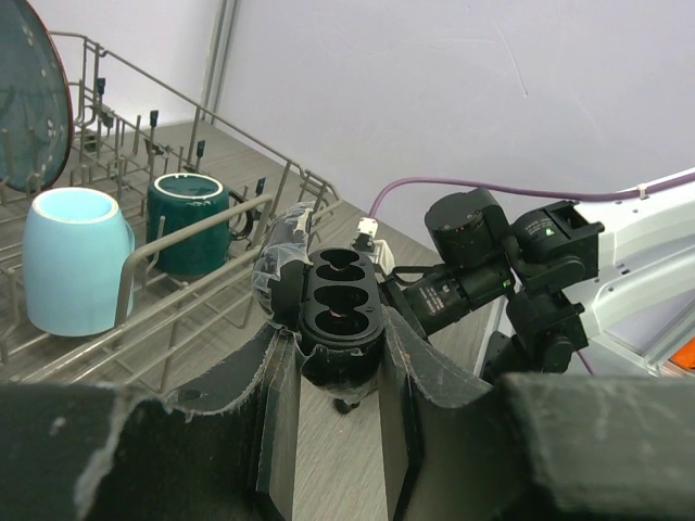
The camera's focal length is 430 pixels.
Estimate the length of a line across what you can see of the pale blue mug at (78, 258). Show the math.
Real size ≈ 12.0 cm
Endpoints: (78, 188), (78, 335)
Size in pixels = 335 - 188 = 147 px
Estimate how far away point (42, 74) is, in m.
0.399
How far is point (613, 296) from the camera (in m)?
0.447
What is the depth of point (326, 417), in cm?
42.7
